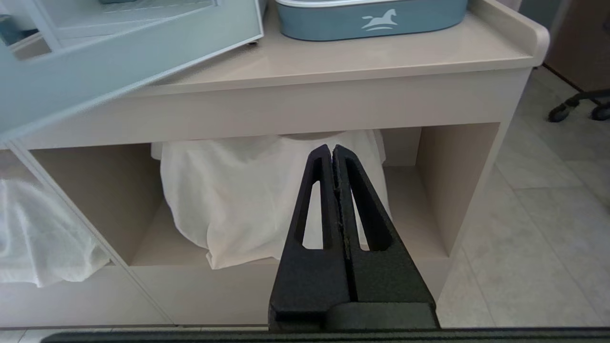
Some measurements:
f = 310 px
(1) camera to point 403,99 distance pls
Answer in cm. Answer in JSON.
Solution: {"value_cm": 45.8}
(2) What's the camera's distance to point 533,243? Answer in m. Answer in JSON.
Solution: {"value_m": 1.201}
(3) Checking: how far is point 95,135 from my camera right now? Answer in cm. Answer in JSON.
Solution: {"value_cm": 51.9}
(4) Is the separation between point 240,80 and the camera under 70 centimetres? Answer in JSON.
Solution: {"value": true}
